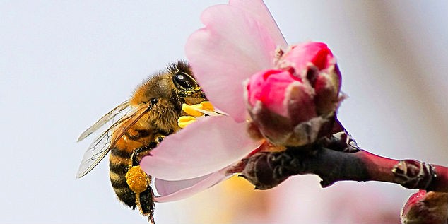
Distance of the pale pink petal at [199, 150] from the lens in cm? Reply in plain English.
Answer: About 10.8 cm from the camera.
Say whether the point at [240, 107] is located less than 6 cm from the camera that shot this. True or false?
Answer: false
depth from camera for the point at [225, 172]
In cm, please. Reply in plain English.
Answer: 11.1 cm, roughly.
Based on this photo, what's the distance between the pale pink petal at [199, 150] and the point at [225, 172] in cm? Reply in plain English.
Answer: Estimated: 0.5 cm.
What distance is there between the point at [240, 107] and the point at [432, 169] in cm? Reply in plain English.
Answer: ~2.1 cm
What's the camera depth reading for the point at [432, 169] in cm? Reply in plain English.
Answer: Around 10.9 cm.
